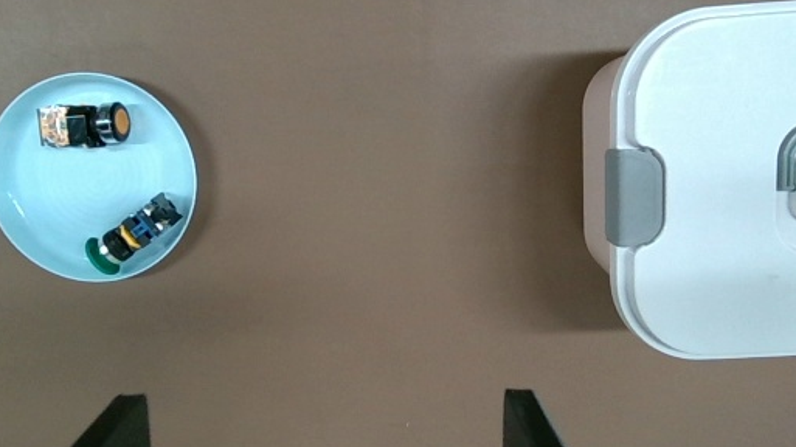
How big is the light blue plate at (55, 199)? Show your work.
Actual size ~ 18.6 cm
Edges: (13, 100), (167, 254)
Size in the image = sqrt((167 - 13)**2 + (254 - 100)**2) = 218 px
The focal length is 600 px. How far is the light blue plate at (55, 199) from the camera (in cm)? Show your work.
Depth = focal length * actual size / size in the image = 600 * 18.6 / 218 = 51.2 cm
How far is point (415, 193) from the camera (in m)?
0.55
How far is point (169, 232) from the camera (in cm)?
53.8
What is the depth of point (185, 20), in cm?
52.4
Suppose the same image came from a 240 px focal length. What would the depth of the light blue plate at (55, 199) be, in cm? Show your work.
Depth = focal length * actual size / size in the image = 240 * 18.6 / 218 = 20.5 cm
